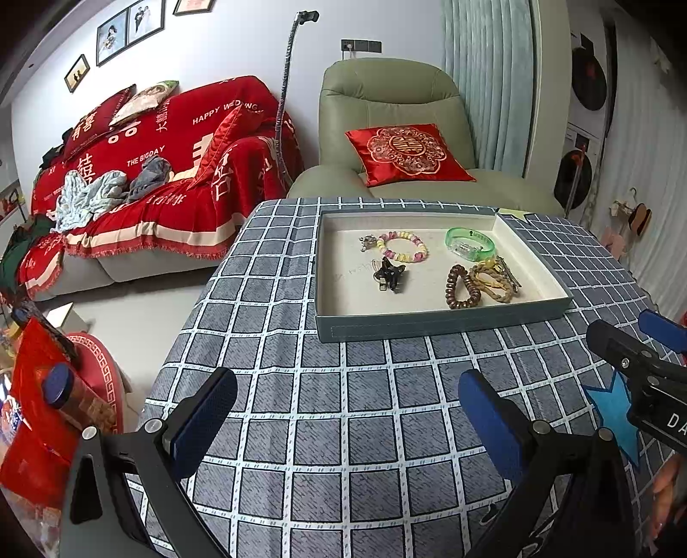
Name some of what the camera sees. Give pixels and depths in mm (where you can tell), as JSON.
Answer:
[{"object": "green bangle", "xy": [469, 244]}, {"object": "pastel bead bracelet", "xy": [404, 246]}, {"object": "brown coil tie", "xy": [463, 286]}, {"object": "bench", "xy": [344, 429], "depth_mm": 175}, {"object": "shallow grey tray", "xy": [430, 322], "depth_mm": 224}, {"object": "red-draped sofa", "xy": [187, 147], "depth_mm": 1126}]

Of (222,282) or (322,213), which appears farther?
(322,213)

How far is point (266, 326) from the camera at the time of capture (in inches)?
10.09

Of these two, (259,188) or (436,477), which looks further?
(259,188)

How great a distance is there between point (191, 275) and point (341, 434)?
52.18 inches

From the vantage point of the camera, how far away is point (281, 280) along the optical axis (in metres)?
0.307

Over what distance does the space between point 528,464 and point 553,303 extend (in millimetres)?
250

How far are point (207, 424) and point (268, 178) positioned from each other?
2.844 ft

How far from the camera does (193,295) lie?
3.629ft

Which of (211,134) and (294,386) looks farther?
(211,134)

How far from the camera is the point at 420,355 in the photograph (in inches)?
8.80

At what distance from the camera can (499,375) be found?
0.655ft

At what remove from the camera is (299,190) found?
708 millimetres

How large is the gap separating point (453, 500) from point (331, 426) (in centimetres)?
10.6

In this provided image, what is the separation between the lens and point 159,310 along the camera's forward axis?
104.0 centimetres

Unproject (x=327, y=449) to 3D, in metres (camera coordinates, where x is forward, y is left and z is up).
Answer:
(0.164, 0.014, -0.110)

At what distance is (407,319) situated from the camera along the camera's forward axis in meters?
0.219

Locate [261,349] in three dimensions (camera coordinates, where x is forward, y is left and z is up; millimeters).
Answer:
(234, 79, -52)
